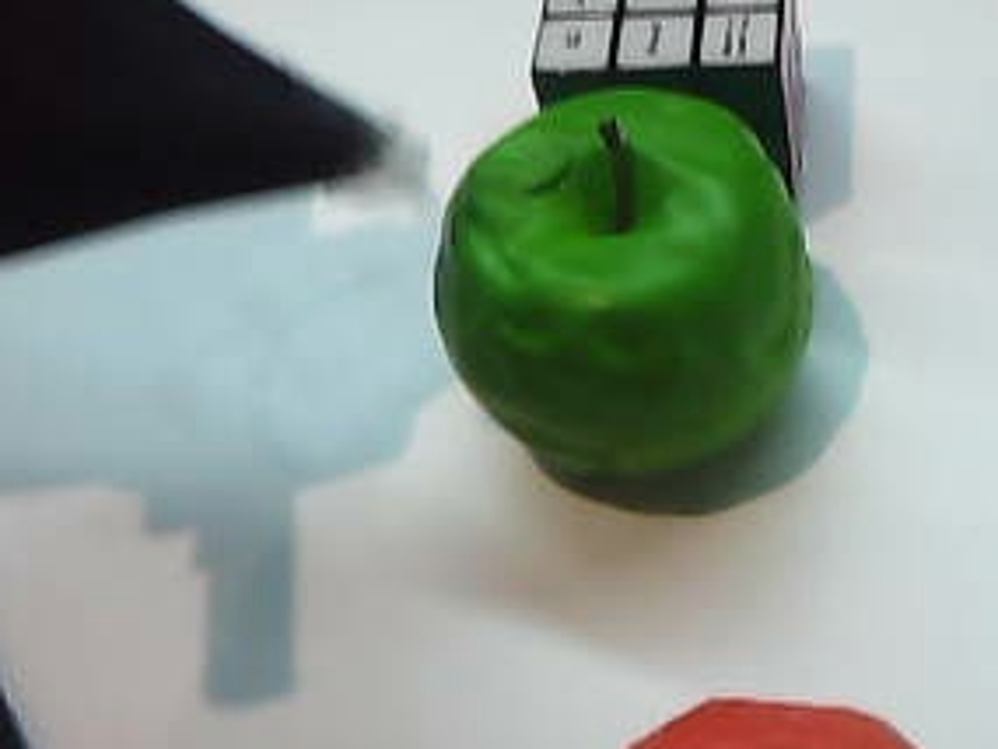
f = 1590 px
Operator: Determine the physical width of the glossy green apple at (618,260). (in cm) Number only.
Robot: 7.5
